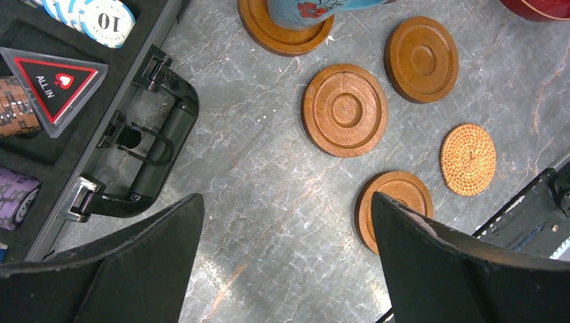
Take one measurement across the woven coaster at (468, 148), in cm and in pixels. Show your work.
Real span ~ 9.9 cm
Edges: (468, 124), (468, 195)
Apparent span = 195 - 124 = 71 px
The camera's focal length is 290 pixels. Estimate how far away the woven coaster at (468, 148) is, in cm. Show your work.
Depth = focal length * real span / apparent span = 290 * 9.9 / 71 = 40.4 cm
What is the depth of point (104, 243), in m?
0.085
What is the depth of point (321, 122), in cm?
33.1
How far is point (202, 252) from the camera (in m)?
0.303
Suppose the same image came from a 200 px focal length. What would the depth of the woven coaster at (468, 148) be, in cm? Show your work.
Depth = focal length * real span / apparent span = 200 * 9.9 / 71 = 27.9 cm
